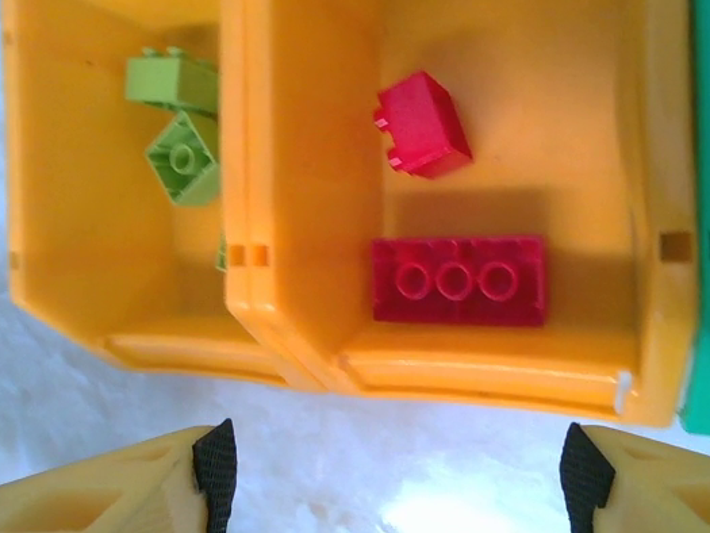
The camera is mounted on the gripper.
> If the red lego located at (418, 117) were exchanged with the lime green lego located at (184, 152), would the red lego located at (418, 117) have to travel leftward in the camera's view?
Yes
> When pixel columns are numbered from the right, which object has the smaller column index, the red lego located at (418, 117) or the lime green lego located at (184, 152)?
The red lego
